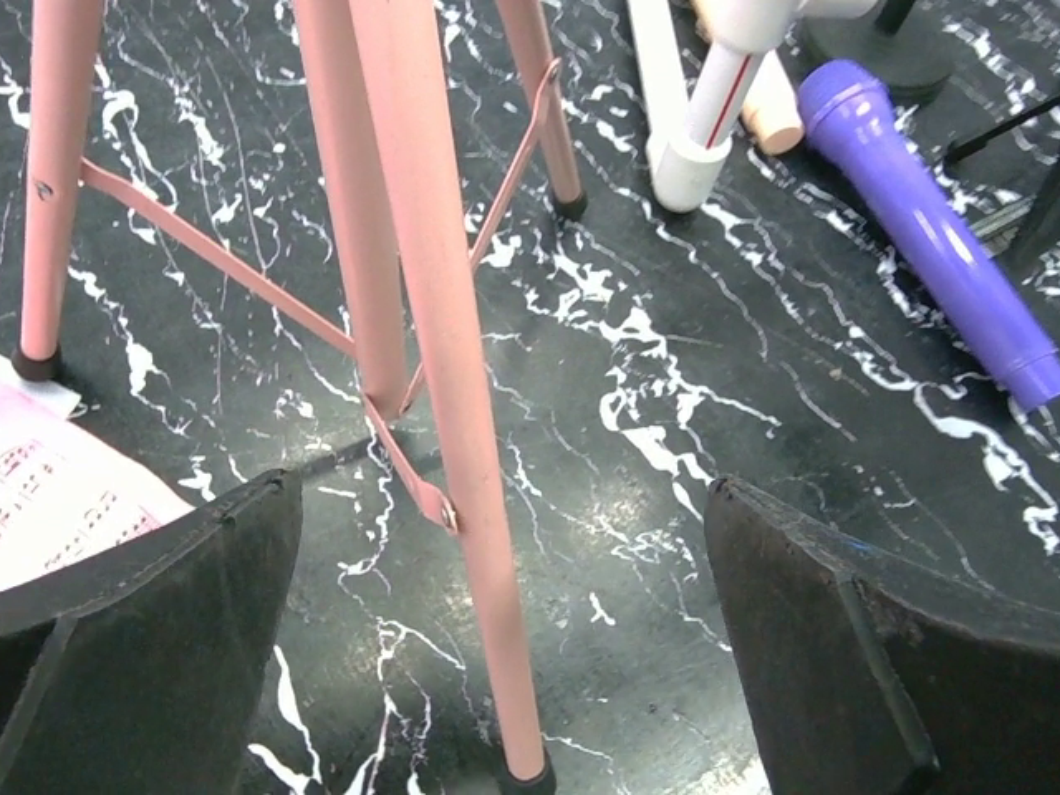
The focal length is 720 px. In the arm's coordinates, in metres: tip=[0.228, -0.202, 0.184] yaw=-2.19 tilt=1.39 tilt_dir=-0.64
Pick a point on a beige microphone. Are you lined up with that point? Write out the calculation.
Beige microphone: at (770, 120)
Where the gripper would land, going straight down: (489, 539)
Error right in the image ≈ 0.174 m
Error up in the image ≈ 0.305 m
Image right, in the arm's axes = (cos(yaw), sin(yaw)) = (cos(-2.19), sin(-2.19)) = (-0.580, -0.814)
Image up, in the arm's axes = (-sin(yaw), cos(yaw)) = (0.814, -0.580)
Move = error right × image right + error up × image up = 0.174 × (-0.580, -0.814) + 0.305 × (0.814, -0.580) = (0.147, -0.319) m
New position = tip + move = (0.228, -0.202) + (0.147, -0.319) = (0.375, -0.521) m
Length of the move = √(0.147² + (-0.319)²) = 0.351 m
Lined up (within 0.02 m)? 0.351 ≥ 0.02, so no
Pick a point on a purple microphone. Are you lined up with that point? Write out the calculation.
Purple microphone: at (843, 103)
Where the gripper would land, going straight down: (489, 539)
Error right in the image ≈ 0.210 m
Error up in the image ≈ 0.300 m
Image right, in the arm's axes = (cos(yaw), sin(yaw)) = (cos(-2.19), sin(-2.19)) = (-0.580, -0.814)
Image up, in the arm's axes = (-sin(yaw), cos(yaw)) = (0.814, -0.580)
Move = error right × image right + error up × image up = 0.210 × (-0.580, -0.814) + 0.300 × (0.814, -0.580) = (0.122, -0.345) m
New position = tip + move = (0.228, -0.202) + (0.122, -0.345) = (0.350, -0.547) m
Length of the move = √(0.122² + (-0.345)²) = 0.366 m
Lined up (within 0.02 m)? 0.366 ≥ 0.02, so no
